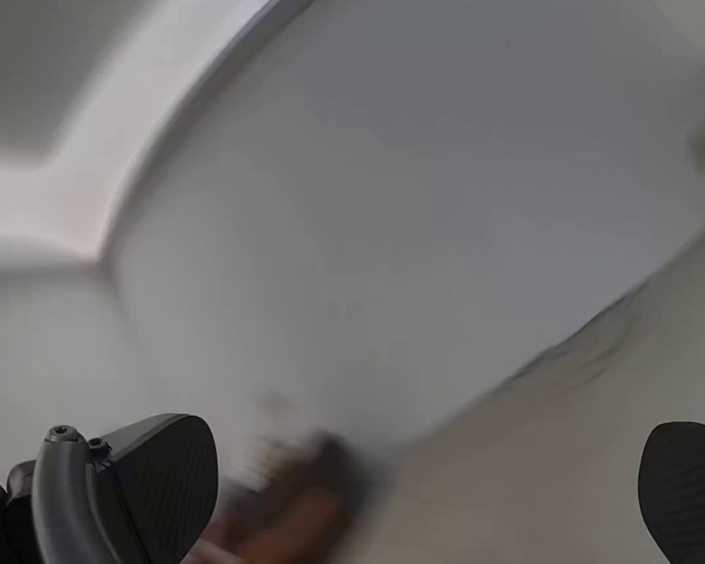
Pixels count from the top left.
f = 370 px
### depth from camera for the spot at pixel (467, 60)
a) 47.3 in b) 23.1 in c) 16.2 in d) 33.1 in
a) 47.3 in

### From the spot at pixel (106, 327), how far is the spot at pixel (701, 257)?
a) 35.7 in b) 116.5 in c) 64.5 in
b) 116.5 in

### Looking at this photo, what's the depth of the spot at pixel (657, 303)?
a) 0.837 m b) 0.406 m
a) 0.837 m

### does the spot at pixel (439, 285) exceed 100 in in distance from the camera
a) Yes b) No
b) No

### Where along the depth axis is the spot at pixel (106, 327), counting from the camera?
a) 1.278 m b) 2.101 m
b) 2.101 m

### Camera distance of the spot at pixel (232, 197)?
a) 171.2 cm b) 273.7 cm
a) 171.2 cm

